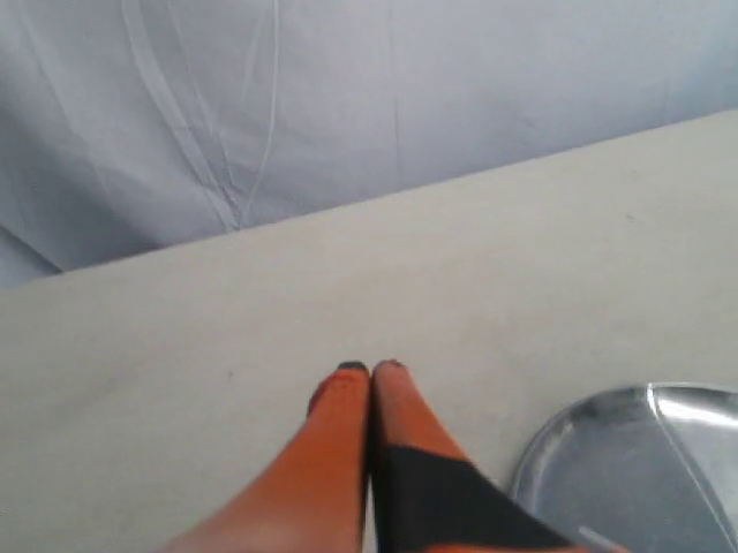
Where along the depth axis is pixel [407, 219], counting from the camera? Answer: 0.664 m from the camera.
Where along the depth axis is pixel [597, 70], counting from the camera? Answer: 0.881 m from the camera.
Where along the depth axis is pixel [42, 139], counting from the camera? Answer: 0.674 m from the camera.
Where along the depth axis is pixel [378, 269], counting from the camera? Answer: 0.586 m from the camera.
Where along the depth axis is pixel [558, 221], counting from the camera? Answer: 0.634 m from the camera.
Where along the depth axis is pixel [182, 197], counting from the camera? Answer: 0.767 m from the camera.
